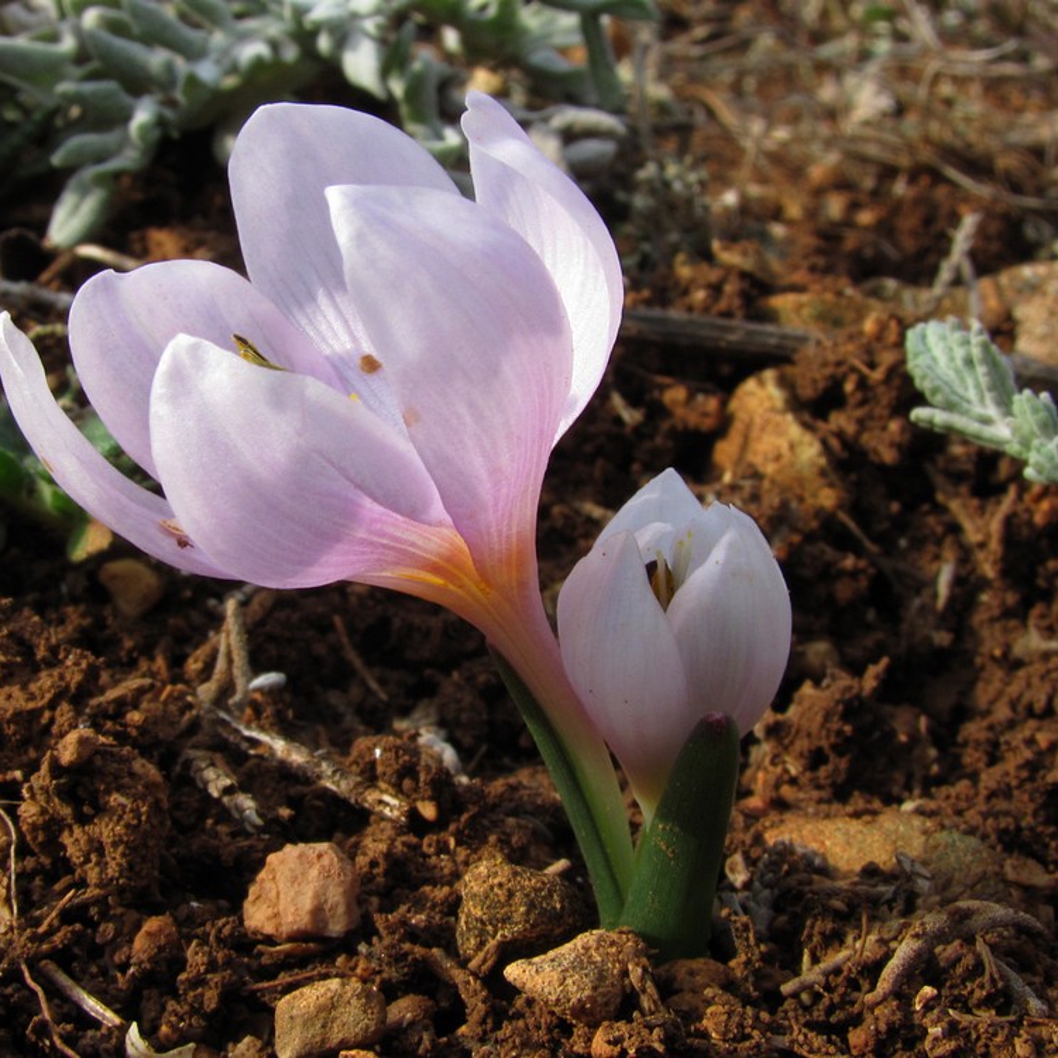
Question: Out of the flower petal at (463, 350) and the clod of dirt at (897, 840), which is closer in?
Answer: The flower petal

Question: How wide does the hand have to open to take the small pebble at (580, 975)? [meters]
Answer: 0.007m

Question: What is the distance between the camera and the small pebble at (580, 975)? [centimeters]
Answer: 16.5cm

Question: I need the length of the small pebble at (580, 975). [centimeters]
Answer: 1.0cm

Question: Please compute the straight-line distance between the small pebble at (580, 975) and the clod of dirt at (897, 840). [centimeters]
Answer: 4.1cm

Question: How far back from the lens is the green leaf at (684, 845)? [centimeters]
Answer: 16.3cm

